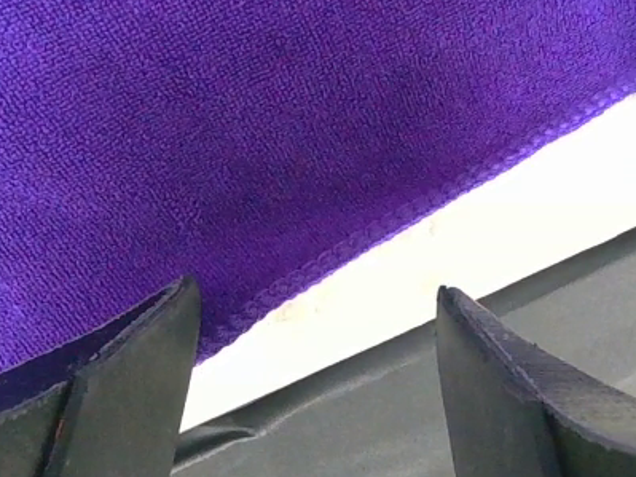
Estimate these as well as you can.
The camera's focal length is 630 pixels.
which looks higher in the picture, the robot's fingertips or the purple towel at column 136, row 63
The purple towel at column 136, row 63
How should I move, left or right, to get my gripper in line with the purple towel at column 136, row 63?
Left
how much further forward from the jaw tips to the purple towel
3.1cm
